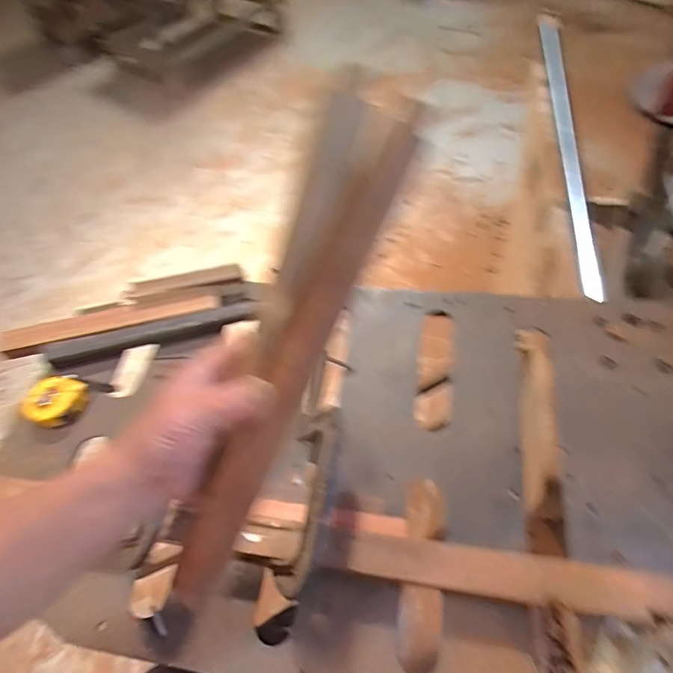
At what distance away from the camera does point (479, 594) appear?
0.448 metres

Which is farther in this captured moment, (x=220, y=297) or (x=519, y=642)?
(x=220, y=297)

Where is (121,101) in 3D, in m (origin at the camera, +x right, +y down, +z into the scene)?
(-1.134, -1.241, 2.450)

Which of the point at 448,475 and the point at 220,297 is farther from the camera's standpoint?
the point at 220,297

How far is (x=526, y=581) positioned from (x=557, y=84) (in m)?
1.073

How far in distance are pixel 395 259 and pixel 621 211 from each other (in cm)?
83.6

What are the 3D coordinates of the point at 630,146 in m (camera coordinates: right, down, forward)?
(0.959, -0.622, 1.517)

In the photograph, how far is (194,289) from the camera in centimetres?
71.5

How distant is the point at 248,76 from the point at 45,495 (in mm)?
2716

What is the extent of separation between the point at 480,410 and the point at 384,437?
5.03 inches

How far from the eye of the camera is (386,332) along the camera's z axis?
0.677 m

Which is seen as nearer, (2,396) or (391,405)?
(391,405)

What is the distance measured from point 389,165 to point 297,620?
448 mm

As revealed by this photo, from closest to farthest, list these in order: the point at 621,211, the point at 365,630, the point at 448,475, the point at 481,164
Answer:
the point at 365,630 < the point at 448,475 < the point at 621,211 < the point at 481,164

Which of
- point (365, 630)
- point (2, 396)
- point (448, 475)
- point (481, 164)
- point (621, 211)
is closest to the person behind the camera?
point (365, 630)

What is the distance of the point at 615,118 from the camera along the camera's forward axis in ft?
5.155

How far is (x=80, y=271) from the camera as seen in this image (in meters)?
2.000

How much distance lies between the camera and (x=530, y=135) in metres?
1.258

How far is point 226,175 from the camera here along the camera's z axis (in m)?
2.200

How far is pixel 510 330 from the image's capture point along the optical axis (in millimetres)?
659

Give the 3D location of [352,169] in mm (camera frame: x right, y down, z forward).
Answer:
(9, -98, 274)

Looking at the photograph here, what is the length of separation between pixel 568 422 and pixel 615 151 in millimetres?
1283

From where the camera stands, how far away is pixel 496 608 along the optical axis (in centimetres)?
45.6
